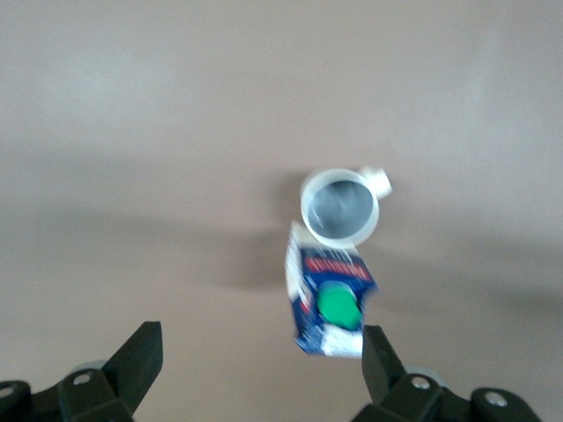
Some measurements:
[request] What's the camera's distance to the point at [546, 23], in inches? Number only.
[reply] 17
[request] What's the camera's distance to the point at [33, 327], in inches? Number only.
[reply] 20
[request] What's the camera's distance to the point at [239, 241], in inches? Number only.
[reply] 19
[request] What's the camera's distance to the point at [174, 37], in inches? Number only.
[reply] 17
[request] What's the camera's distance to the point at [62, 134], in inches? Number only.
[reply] 18
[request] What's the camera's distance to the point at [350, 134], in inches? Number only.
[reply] 18
